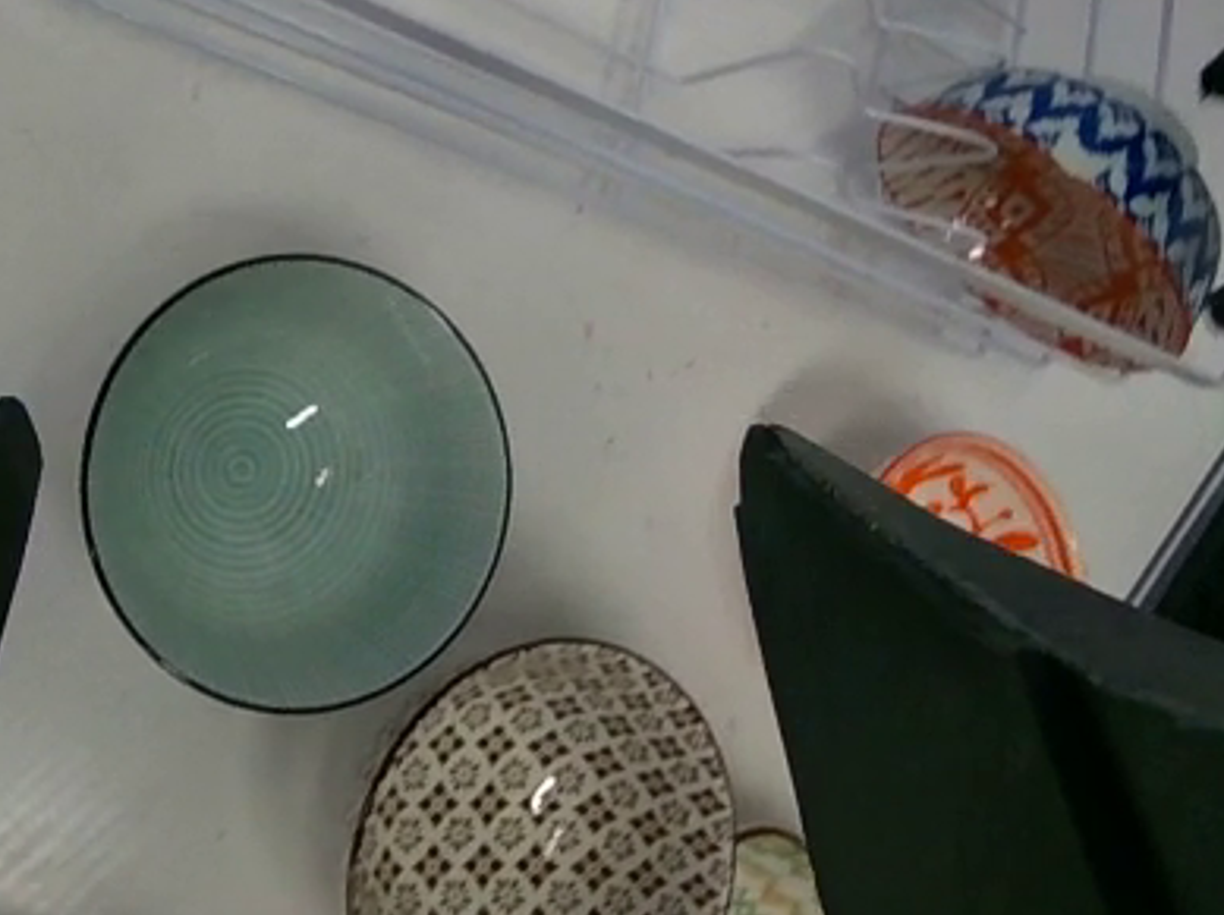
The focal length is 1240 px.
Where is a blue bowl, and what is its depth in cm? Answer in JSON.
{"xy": [1112, 136], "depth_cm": 35.7}
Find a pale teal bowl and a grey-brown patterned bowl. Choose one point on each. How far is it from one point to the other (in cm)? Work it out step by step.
Pale teal bowl: at (294, 466), depth ≈ 34.4 cm
Grey-brown patterned bowl: at (539, 875), depth ≈ 34.2 cm
Difference in the image plane ≈ 13.3 cm
Depth difference = 34.4 − 34.2 = 0.2 cm
Straight-line distance = √(difference in the image plane² + depth difference²) = √(13.3² + 0.2²) = 13.3 cm
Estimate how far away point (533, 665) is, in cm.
32.6
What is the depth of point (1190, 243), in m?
0.359
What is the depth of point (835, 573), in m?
0.112
